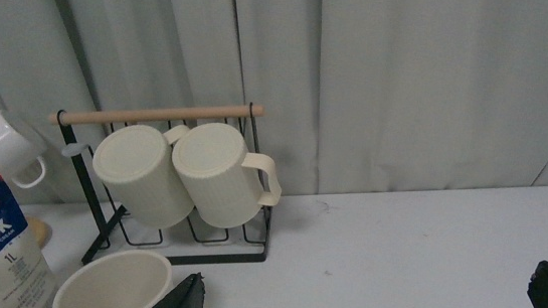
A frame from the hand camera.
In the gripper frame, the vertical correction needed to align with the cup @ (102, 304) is 0.215 meters down.
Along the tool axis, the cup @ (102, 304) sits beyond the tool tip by 0.192 meters.
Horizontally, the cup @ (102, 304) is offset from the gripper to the left.
